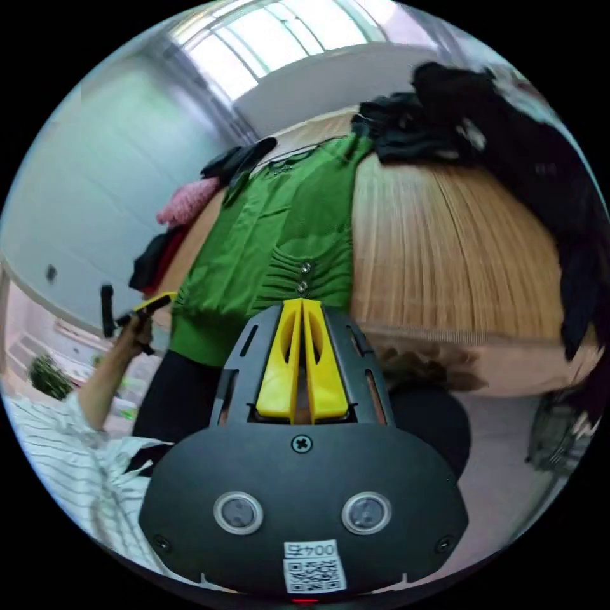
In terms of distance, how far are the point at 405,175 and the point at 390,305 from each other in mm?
348

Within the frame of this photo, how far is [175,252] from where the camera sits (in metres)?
0.789

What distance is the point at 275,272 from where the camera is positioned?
348 millimetres

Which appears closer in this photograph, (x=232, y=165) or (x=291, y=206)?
(x=291, y=206)

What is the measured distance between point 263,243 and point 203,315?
0.777 feet

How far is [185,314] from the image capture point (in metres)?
0.461

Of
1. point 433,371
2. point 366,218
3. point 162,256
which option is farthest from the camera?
point 162,256

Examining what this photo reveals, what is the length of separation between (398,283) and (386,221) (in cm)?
13.7

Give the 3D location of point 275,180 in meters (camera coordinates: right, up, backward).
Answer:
(-0.119, 0.484, -0.551)

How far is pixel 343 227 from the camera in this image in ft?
1.046

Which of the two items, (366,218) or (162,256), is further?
(162,256)

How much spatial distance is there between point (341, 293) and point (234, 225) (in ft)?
1.518

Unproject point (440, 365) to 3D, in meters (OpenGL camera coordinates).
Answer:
(0.195, -0.081, -0.211)

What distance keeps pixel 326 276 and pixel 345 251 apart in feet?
0.181

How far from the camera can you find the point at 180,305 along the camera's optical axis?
0.477m

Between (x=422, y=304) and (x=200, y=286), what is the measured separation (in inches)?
21.26

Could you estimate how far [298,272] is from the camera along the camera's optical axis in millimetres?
324

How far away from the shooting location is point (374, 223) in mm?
295

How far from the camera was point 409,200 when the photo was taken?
0.928ft

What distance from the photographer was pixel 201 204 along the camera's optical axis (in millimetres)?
840

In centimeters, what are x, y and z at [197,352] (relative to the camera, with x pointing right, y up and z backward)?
(-28.4, -10.9, -40.3)

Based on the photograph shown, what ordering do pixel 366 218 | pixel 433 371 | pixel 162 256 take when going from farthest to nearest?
pixel 162 256, pixel 366 218, pixel 433 371

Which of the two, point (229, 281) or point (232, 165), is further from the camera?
point (232, 165)
